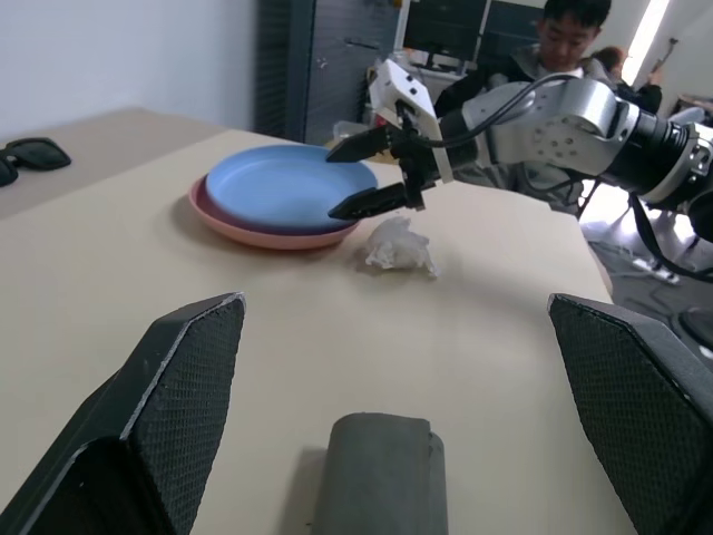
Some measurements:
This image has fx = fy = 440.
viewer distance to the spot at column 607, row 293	18.4 inches.
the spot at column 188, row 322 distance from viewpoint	3.0 inches.
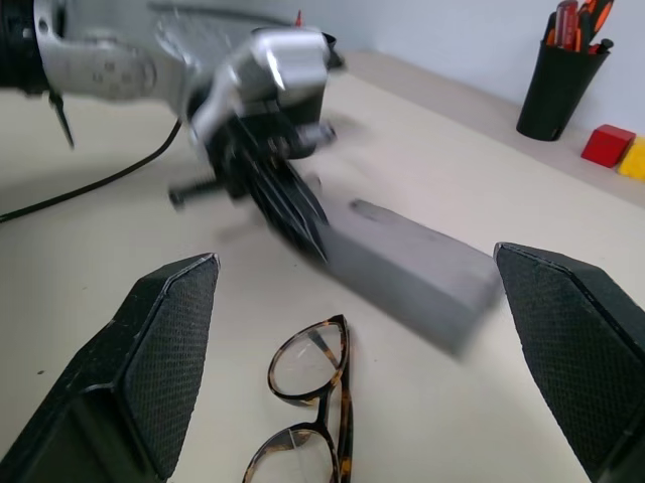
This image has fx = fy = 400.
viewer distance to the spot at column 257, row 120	9.2 inches.
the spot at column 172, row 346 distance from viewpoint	2.9 inches.
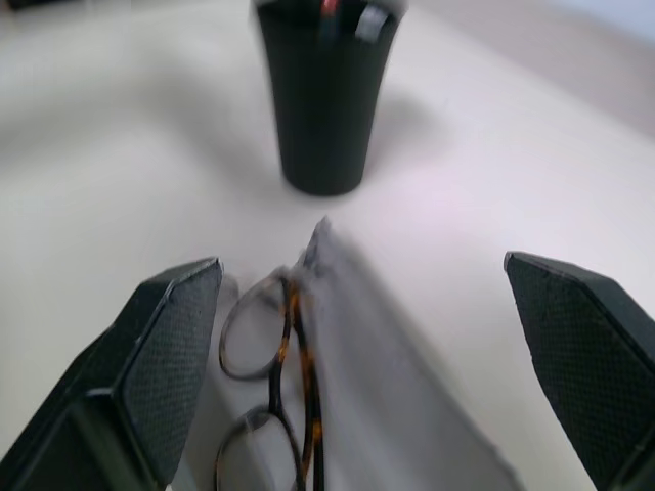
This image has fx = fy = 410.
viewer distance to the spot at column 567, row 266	3.3 inches.
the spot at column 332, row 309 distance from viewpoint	8.7 inches.
